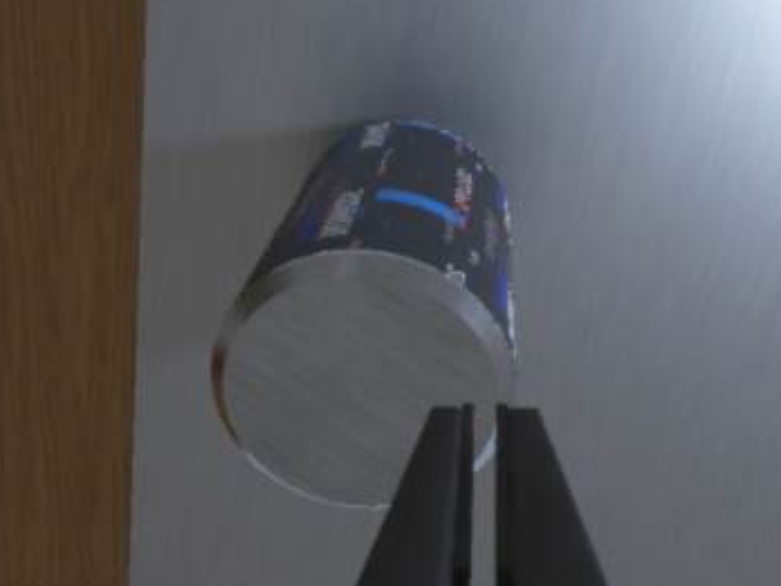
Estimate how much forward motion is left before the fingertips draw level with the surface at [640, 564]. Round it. 7 inches
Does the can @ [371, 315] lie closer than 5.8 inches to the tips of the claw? yes
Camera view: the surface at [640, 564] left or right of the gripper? right
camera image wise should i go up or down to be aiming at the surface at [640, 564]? down
